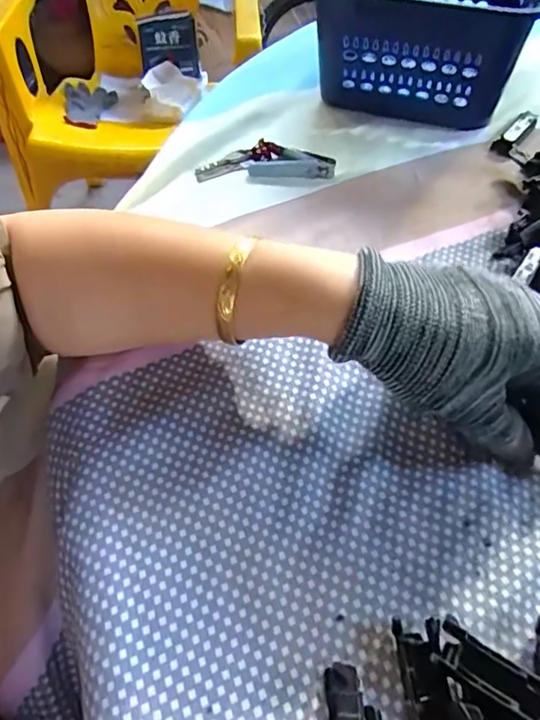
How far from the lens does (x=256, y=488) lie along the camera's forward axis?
26.2 centimetres

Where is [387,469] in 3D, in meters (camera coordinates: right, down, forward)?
(0.056, 0.051, 0.270)

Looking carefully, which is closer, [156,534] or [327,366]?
[156,534]

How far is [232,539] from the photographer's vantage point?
250 mm

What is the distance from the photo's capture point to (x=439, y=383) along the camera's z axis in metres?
0.225

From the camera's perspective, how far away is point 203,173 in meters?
0.408

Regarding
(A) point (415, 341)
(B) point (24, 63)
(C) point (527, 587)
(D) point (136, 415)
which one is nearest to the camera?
(A) point (415, 341)

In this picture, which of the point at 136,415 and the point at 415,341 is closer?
the point at 415,341

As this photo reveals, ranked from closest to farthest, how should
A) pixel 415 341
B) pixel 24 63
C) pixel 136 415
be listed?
pixel 415 341 → pixel 136 415 → pixel 24 63

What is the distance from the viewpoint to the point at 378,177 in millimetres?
391

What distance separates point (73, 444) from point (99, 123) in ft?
3.903

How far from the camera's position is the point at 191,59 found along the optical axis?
131.6 cm

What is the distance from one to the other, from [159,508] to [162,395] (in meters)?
0.059

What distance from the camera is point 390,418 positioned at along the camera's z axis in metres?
0.284

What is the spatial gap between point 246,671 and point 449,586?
0.088 meters

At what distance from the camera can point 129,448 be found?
0.272m

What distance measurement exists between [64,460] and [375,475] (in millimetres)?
150

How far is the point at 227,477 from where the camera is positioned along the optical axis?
0.263 meters

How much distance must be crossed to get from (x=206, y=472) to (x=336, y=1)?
1.157ft

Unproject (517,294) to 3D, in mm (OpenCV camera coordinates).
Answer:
(106, -29, 236)

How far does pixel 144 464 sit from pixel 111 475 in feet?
0.051

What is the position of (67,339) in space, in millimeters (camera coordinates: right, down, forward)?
(-104, -11, 285)

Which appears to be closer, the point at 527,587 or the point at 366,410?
the point at 527,587
